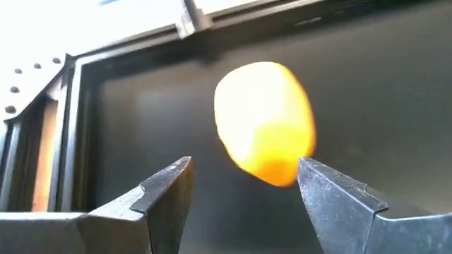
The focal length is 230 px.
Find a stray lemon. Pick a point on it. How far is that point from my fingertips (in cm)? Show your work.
Where the fingertips would meet: pixel (248, 168), depth ≈ 11.0 cm
Stray lemon: pixel (266, 121), depth ≈ 11.3 cm
Ahead = object depth - fingertip depth = 11.3 - 11.0 = 0.3 cm
Right of the fingertips ≈ 0.9 cm
Down from the fingertips ≈ -2.3 cm
Total distance = √(ahead² + right² + down²) = √(0.3² + 0.9² + (-2.3)²) = 2.5 cm
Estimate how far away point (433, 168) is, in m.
0.15
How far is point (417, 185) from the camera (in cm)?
14.4
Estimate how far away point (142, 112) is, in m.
0.20
